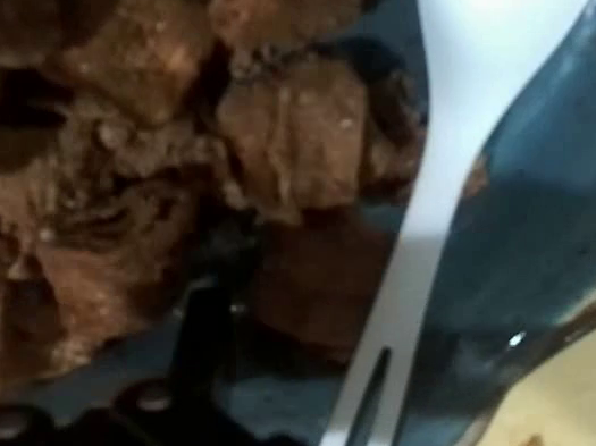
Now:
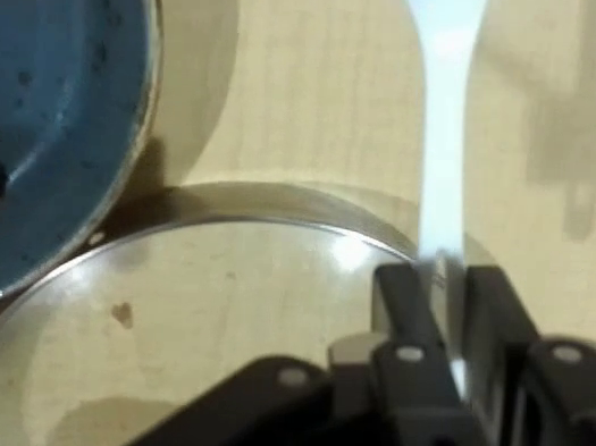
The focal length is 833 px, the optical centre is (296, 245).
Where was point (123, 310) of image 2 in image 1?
[532, 445]
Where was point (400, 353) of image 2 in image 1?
on the gripper
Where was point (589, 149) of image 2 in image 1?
out of view
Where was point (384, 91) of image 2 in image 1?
out of view
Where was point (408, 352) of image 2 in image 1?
on the gripper
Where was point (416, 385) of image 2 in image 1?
on the gripper
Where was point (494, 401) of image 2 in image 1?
on the gripper
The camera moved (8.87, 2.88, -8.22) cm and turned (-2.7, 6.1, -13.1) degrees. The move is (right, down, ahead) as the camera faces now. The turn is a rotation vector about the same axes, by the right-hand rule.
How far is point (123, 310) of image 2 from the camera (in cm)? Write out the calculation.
Match in image 1: (532, 445)
Lens distortion: small
Without the rotation = (532, 445) rotated by (2.7, -6.1, 13.1) degrees = (392, 437)
Parallax in x = 392 - 123 = 269 px
Pixels from centre = 392 - 296 = 96 px
Depth = (focal length × move right - pixels from centre × move ahead) / parallax = (833 × 8.87 - 96 × (-8.22)) / 269 = (7388.71 - (-789.12)) / 269 = 8177.83 / 269 = 30.4 cm
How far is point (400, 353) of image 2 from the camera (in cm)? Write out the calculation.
Match in image 1: it moves with the camera, so can't triangulate
Depth by eye ≈ 12.8 cm
